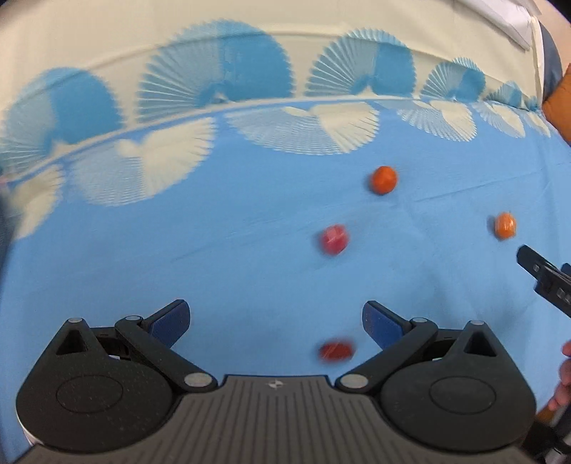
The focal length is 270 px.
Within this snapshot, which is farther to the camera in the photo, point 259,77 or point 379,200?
point 259,77

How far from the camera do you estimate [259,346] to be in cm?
23.5

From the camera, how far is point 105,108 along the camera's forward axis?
32.5 centimetres

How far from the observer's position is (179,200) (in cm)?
32.9

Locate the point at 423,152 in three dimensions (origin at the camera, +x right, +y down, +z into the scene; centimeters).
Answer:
(24.4, -14.5, 38.3)

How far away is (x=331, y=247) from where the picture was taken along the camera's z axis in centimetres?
27.8

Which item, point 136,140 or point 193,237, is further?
point 136,140

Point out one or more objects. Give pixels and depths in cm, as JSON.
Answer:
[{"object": "blue cloth", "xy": [178, 271], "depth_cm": 27.6}, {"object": "pink-red fruit", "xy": [334, 239], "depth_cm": 27.4}, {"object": "red-orange fruit", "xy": [384, 179], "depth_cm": 31.4}, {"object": "orange fruit", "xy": [505, 225], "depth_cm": 27.9}, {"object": "red fruit", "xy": [337, 351], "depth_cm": 22.0}]

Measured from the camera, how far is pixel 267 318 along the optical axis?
250 millimetres

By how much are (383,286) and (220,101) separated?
1.232 feet

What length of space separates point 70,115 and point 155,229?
0.268 meters

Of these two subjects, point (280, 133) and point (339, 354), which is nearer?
point (339, 354)

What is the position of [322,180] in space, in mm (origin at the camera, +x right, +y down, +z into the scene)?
(58, -78, 344)

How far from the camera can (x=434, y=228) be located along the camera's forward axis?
0.305m

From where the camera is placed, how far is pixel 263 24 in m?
0.320

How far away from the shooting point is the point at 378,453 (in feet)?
0.113

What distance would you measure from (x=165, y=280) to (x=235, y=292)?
3.17 inches

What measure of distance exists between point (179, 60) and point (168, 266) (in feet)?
1.020
